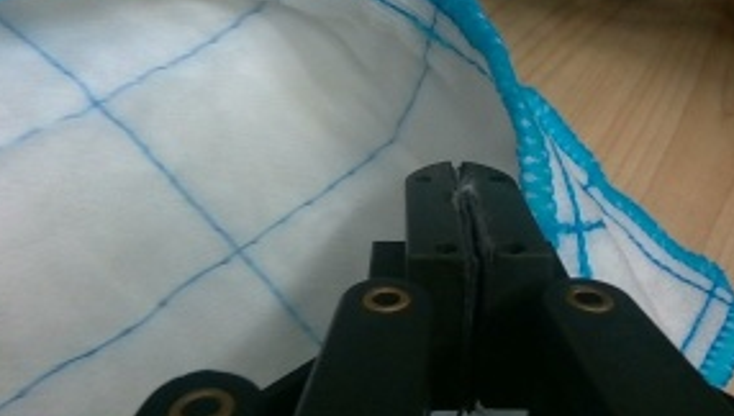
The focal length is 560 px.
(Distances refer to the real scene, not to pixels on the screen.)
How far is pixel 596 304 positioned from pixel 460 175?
0.035 meters

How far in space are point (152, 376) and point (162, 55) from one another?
2.50 inches

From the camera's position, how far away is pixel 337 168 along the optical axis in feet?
0.368

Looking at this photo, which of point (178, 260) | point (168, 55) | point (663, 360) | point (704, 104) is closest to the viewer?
point (663, 360)

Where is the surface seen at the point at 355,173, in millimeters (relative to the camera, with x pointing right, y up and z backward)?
(-2, 7, -113)

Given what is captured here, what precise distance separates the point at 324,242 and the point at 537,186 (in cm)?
4.3

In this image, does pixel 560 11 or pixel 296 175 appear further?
pixel 560 11

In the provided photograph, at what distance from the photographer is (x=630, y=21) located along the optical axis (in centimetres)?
17.5

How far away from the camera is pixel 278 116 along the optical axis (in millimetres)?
116

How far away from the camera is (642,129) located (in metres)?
0.154

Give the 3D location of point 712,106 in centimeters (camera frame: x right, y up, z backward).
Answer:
(10.6, 3.1, -16.3)

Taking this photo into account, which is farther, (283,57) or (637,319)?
(283,57)

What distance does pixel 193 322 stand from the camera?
0.093 meters

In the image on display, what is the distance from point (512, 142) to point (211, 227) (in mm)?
65

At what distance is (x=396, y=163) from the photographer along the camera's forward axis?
0.117 meters

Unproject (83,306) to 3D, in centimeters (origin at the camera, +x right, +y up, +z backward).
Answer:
(-5.2, -1.8, -10.7)

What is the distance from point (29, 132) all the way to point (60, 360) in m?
0.040

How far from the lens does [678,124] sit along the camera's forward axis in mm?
157

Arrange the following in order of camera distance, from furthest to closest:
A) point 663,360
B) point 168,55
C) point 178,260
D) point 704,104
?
point 704,104, point 168,55, point 178,260, point 663,360

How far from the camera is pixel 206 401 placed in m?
0.062

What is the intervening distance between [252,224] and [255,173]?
0.036ft

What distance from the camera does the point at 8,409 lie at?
0.099 m

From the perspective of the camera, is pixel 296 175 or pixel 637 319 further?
pixel 296 175
